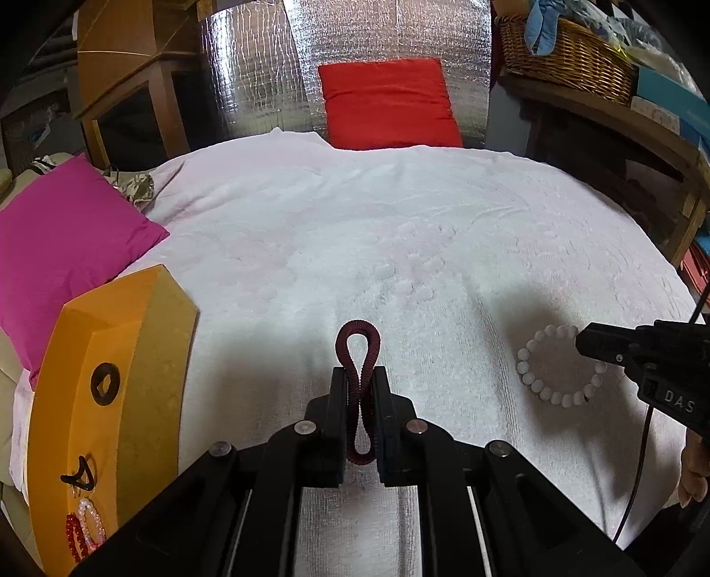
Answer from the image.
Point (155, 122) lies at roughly 537 millimetres from the camera.
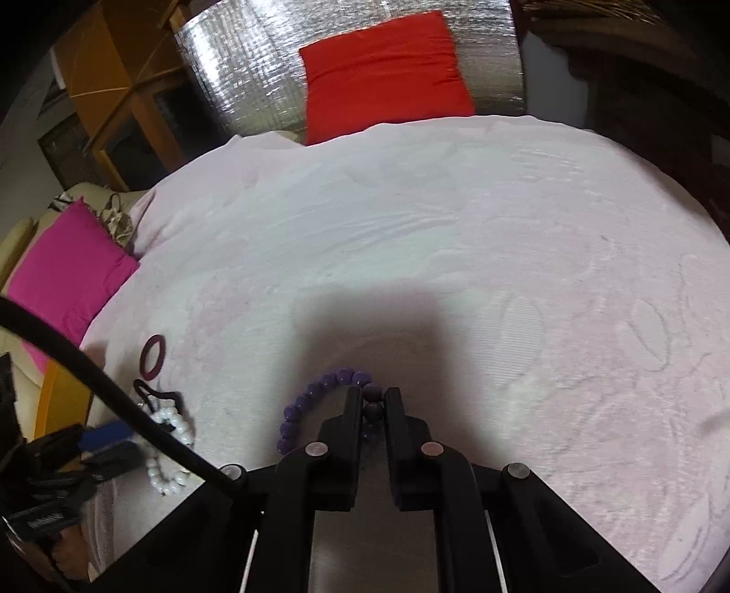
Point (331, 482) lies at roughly 72 millimetres from the camera.
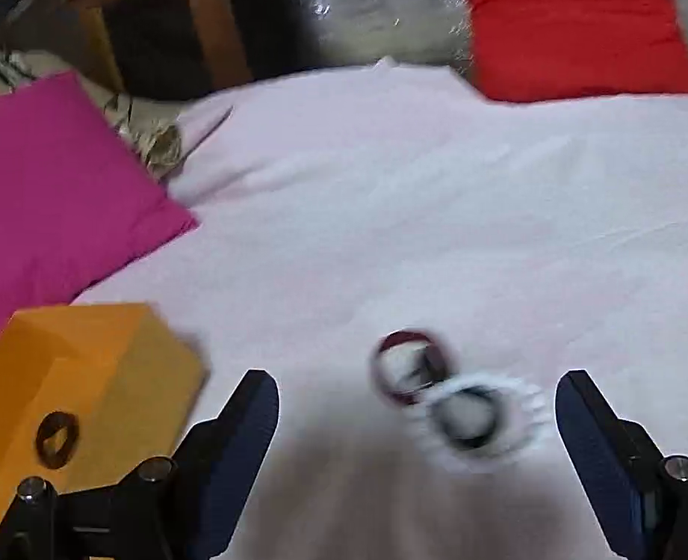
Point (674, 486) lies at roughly 58 millimetres from the camera.
